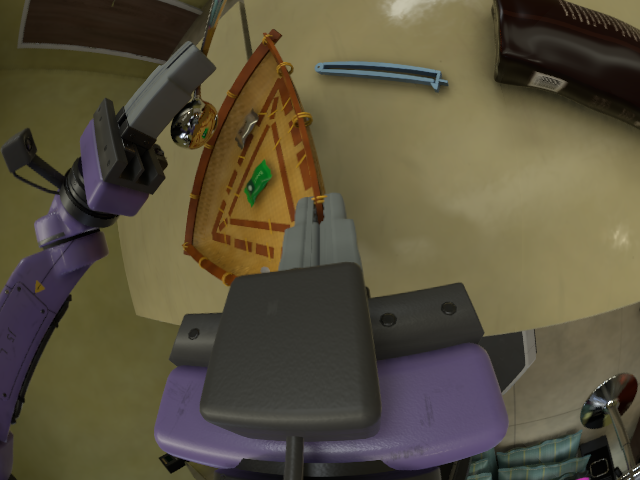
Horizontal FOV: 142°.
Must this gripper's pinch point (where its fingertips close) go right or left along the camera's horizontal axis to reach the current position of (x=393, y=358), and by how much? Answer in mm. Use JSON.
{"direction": "right", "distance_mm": 17}

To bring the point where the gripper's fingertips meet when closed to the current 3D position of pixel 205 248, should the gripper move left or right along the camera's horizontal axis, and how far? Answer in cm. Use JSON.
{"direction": "left", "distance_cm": 14.6}

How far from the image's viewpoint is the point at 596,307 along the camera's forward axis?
160mm

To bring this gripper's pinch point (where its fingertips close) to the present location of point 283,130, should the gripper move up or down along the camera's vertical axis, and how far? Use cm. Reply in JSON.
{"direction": "up", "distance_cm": 8.1}

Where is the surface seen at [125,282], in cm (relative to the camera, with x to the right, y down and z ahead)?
(-178.2, 38.9, 187.1)

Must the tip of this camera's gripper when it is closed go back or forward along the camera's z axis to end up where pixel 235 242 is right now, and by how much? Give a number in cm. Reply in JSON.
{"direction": "forward", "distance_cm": 11.0}

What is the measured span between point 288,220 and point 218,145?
0.148m

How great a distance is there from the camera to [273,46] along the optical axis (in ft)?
0.586

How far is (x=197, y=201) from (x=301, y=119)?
20.5cm

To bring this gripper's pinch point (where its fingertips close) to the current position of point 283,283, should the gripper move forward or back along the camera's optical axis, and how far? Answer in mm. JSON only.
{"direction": "back", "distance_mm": 103}

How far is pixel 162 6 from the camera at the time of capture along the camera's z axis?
152.7cm

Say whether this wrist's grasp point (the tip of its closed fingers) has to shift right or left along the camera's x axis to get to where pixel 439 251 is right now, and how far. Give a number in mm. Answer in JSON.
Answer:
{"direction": "right", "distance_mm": 133}

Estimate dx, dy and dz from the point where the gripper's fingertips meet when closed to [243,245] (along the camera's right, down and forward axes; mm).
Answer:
(-80, 21, 98)

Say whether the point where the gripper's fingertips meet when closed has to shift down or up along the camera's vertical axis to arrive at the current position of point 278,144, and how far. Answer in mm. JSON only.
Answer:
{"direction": "up", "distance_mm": 69}

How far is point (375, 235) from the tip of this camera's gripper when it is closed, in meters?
0.168

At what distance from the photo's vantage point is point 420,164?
26.8 cm

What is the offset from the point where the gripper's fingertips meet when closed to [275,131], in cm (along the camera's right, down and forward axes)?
(-4.3, -8.3, 6.1)

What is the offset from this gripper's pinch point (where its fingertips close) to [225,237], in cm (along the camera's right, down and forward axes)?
(-11.1, 1.3, 12.6)

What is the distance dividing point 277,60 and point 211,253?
22.1cm

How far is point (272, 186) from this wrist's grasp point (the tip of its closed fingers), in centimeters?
8.4
